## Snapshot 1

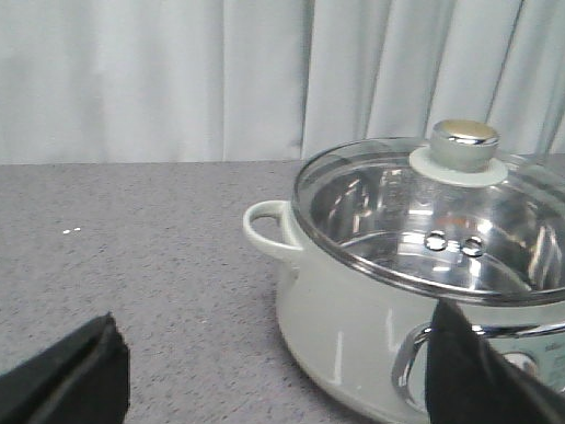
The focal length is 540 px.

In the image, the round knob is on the right.
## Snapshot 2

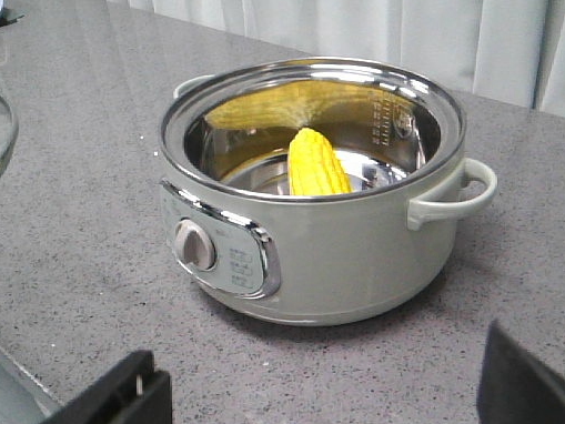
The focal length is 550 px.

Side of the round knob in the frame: left.
